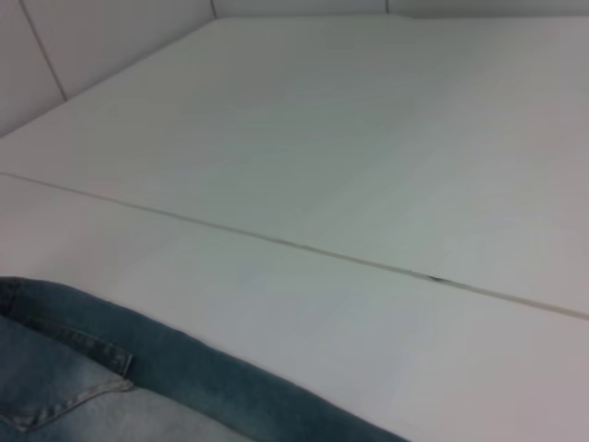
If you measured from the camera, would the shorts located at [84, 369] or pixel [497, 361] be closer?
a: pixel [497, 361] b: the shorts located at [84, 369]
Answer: a
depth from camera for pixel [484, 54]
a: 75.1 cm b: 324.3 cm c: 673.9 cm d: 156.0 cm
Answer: a
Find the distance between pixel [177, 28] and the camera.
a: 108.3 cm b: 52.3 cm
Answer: a
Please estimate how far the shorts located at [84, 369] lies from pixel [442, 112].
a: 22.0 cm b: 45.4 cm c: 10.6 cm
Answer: b
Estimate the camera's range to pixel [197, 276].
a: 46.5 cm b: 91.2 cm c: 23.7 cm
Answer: a
